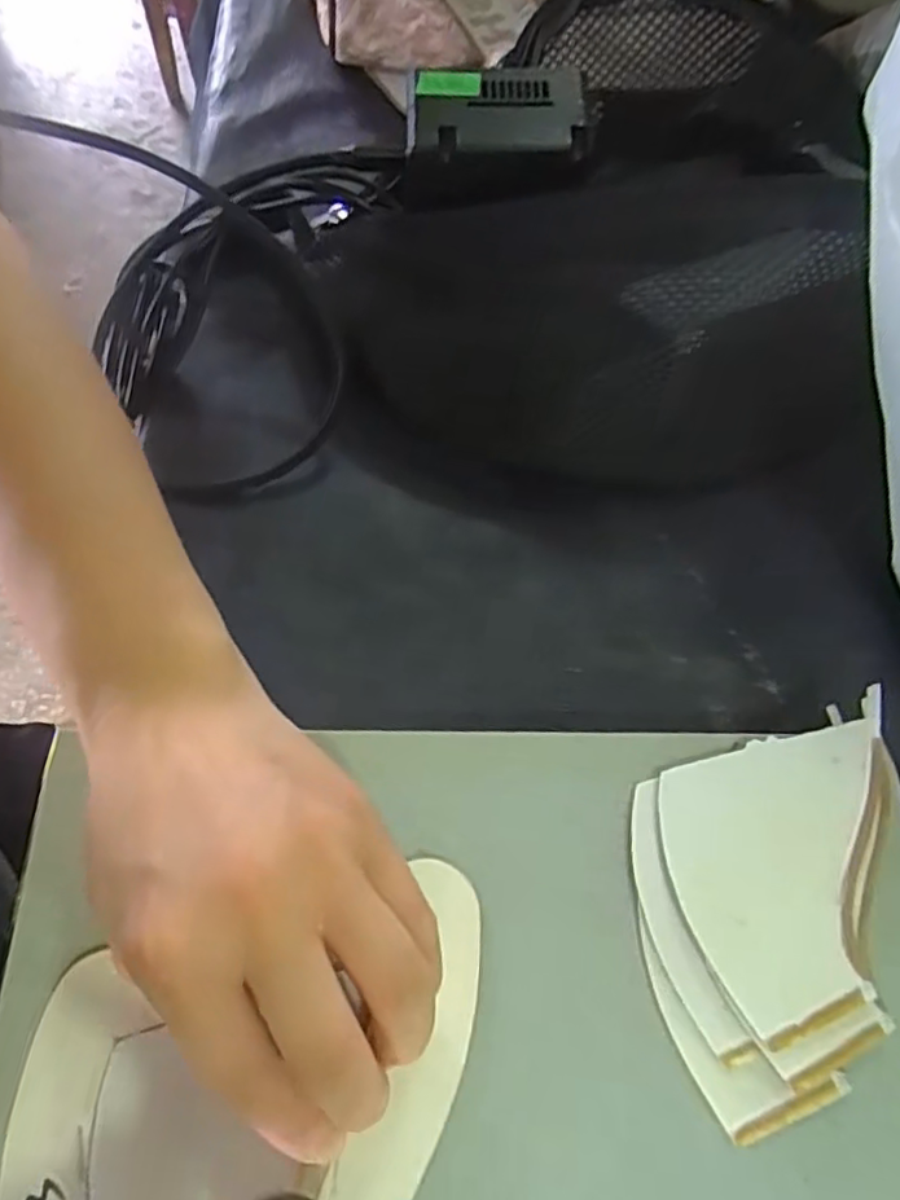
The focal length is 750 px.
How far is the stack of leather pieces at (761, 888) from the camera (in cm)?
23.3
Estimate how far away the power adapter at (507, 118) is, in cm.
30.7
